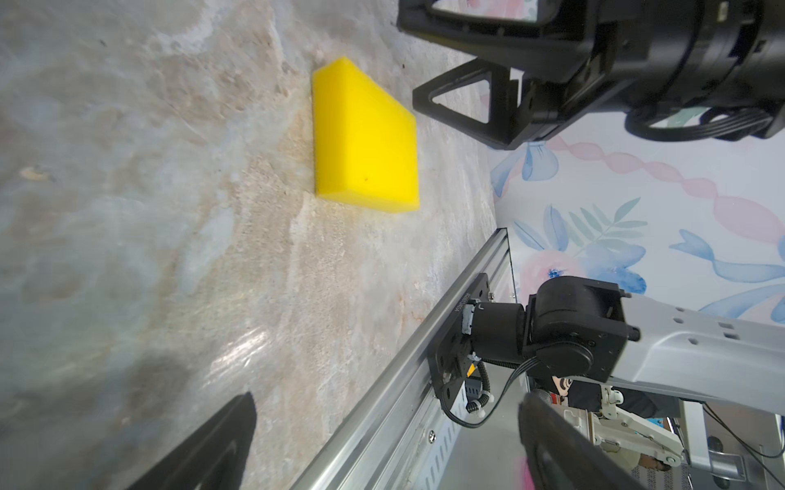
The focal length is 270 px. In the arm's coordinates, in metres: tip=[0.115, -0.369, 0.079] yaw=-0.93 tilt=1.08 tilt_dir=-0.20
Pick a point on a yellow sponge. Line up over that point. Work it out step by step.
Yellow sponge: pixel (364, 126)
Spot straight below the gripper: (266, 378)
Offset right in the image ≈ 0.036 m
Offset up in the image ≈ 0.132 m
Image right, in the arm's axes = (cos(yaw), sin(yaw)) = (cos(-0.93), sin(-0.93)) = (0.598, -0.802)
Image up, in the arm's axes = (-sin(yaw), cos(yaw)) = (0.802, 0.598)
Move = offset right × image right + offset up × image up = 0.036 × (0.598, -0.802) + 0.132 × (0.802, 0.598) = (0.127, 0.050) m
Target = tip + move = (0.115, -0.369) + (0.127, 0.050) = (0.242, -0.319) m
Length of the move = √(0.127² + 0.050²) = 0.136 m
Lined up before moving (within 0.02 m)? 0.136 ≥ 0.02, so no
